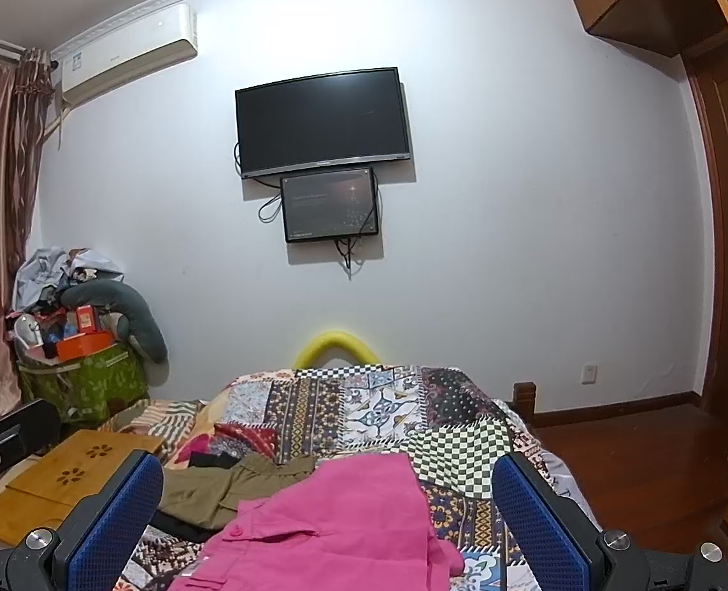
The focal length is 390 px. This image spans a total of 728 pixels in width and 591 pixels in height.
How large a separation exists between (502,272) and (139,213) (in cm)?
178.3

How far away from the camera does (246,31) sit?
5.246 feet

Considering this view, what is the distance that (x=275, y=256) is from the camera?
1749mm

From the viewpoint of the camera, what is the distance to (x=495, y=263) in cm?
170.8

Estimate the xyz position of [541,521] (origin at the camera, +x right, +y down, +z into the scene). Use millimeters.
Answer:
(47, 55, 81)

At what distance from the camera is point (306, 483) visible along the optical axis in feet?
1.838

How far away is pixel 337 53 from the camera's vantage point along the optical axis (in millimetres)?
1606

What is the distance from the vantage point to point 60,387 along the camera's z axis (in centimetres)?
137.2

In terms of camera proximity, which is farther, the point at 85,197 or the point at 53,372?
the point at 85,197

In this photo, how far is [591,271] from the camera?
1692 mm

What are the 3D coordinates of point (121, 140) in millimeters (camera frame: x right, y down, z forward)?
(-1249, -879, 1702)

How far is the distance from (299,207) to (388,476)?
127.9cm

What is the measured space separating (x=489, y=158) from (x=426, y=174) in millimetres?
306

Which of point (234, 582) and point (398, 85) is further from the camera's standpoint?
point (398, 85)

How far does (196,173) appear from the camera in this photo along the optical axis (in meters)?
1.712

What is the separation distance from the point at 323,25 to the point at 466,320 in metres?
1.567

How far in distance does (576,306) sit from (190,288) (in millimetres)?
1866

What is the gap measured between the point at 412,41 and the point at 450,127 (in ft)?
1.565

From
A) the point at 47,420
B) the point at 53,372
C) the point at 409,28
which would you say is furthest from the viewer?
the point at 409,28

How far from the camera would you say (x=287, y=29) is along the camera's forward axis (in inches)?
62.74

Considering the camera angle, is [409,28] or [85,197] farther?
[85,197]

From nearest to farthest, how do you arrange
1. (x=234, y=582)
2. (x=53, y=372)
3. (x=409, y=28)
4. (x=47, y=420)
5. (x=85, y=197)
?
(x=47, y=420), (x=234, y=582), (x=53, y=372), (x=409, y=28), (x=85, y=197)

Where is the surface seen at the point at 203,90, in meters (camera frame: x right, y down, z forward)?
(-0.756, -1.047, 1.655)
